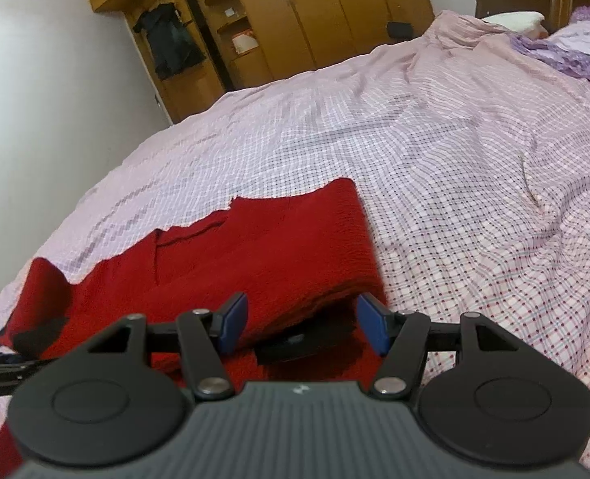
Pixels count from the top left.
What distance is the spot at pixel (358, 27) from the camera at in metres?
2.149m
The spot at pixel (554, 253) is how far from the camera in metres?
0.158m
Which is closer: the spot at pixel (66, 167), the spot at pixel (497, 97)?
the spot at pixel (497, 97)
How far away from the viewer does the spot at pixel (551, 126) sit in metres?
0.269m
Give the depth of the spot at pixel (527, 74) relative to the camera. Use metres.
0.377m
